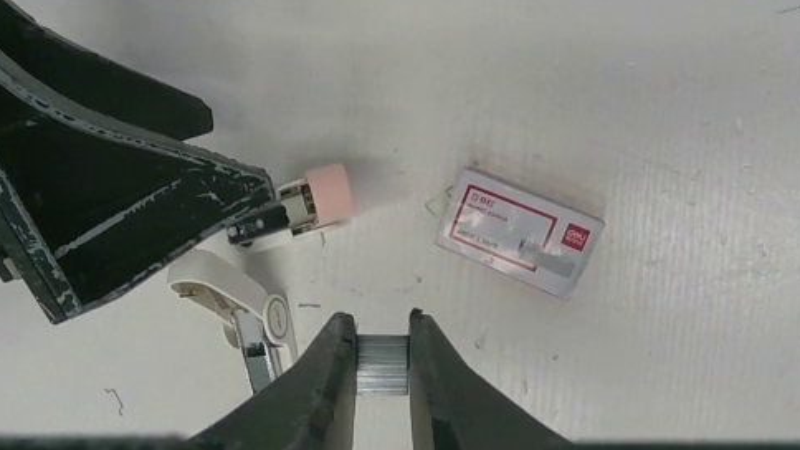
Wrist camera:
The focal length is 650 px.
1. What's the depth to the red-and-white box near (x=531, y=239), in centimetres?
The distance between the lens and the red-and-white box near (x=531, y=239) is 29 cm.
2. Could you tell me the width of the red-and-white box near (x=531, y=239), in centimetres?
Edge to edge, the red-and-white box near (x=531, y=239) spans 4 cm.
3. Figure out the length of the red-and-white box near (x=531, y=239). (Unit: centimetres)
A ruler laid along the red-and-white box near (x=531, y=239) would read about 7 cm.
